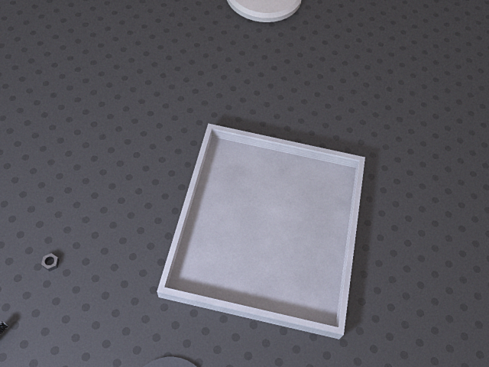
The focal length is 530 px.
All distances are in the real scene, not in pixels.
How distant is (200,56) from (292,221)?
11.10 inches

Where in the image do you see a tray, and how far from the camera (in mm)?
[267,232], 624 mm

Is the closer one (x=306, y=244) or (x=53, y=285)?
(x=53, y=285)

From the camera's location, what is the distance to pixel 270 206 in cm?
64.0

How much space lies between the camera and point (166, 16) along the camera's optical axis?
78.4 cm

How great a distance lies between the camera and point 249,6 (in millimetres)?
780

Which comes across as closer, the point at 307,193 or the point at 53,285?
the point at 53,285

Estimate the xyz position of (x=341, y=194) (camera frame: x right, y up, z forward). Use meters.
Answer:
(0.121, -0.014, 0.654)

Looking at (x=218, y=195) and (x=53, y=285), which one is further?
(x=218, y=195)

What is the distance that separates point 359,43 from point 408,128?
0.158 m

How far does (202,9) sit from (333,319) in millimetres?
492

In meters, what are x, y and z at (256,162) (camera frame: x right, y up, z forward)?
(0.015, 0.027, 0.669)

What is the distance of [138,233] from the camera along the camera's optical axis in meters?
0.616

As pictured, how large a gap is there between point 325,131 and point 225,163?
14.5 centimetres

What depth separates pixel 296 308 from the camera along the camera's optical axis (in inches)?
22.91

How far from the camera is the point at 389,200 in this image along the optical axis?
0.658m

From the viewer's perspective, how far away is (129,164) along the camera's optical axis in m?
0.659

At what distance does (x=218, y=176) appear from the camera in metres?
0.656
